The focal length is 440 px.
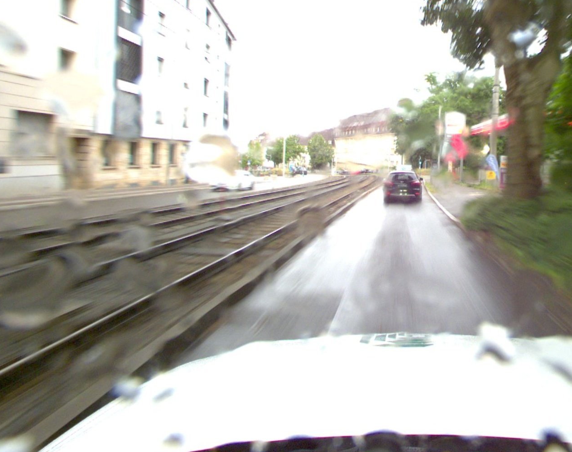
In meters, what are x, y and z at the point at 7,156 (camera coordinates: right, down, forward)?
(-11.34, -3.13, 21.76)

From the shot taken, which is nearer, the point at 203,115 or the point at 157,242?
the point at 157,242

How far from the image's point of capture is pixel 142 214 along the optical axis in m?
14.5

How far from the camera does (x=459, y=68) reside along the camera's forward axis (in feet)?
49.6

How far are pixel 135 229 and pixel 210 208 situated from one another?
263 inches

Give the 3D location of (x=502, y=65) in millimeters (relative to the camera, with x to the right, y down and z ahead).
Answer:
(4476, -3249, 8084)

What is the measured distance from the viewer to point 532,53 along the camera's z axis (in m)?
7.88

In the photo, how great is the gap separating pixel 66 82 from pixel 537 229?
80.6 ft

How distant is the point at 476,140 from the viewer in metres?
54.8

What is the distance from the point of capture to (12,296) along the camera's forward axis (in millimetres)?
5850

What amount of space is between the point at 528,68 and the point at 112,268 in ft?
27.0

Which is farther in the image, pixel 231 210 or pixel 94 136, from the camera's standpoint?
pixel 94 136

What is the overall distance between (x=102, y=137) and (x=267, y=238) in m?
21.1

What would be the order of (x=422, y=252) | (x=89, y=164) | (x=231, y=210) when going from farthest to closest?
(x=89, y=164) > (x=231, y=210) > (x=422, y=252)

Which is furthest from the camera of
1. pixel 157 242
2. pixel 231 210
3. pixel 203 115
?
pixel 203 115

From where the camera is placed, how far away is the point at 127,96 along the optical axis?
2941 centimetres

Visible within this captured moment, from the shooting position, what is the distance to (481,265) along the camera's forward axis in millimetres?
6379

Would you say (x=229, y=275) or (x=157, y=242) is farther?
(x=157, y=242)

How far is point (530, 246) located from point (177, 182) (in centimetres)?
3338

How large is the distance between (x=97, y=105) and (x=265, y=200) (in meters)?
12.2

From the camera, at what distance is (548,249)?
214 inches

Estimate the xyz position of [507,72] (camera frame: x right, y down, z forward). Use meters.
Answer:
(4.51, -3.06, 7.92)

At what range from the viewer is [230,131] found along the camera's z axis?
53431 millimetres
